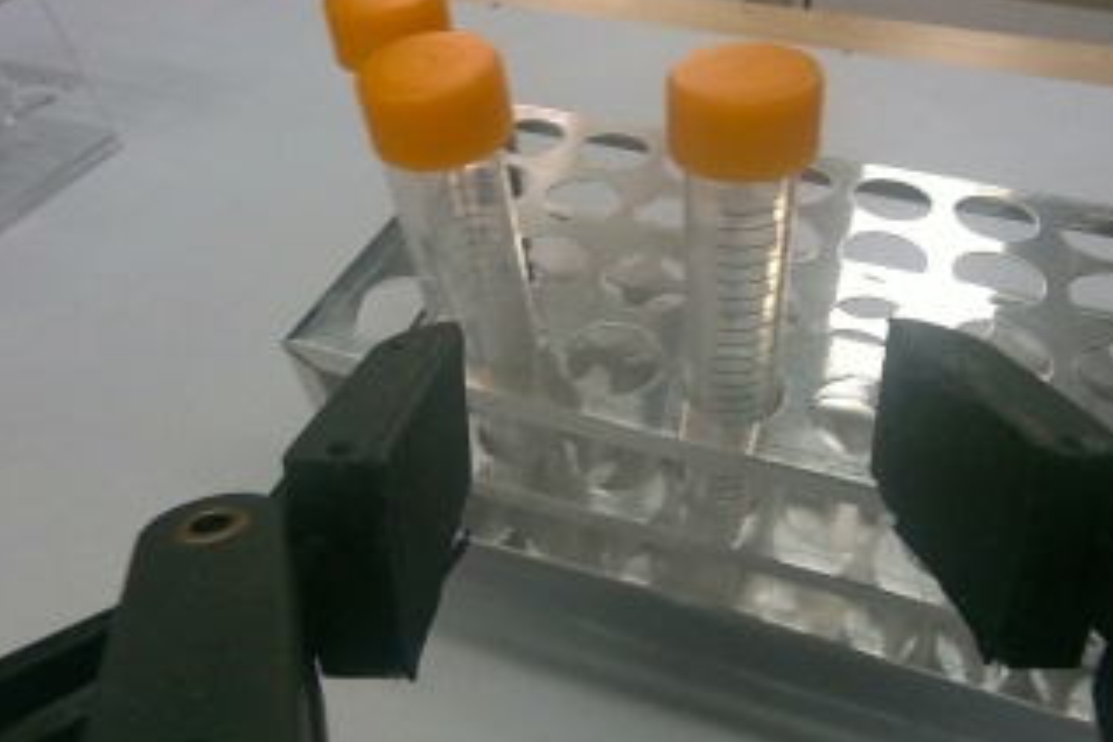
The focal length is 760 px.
viewer distance to the orange cap at (747, 89) (cm) = 9.6
the orange cap at (747, 89) width (real) (cm) = 1.9
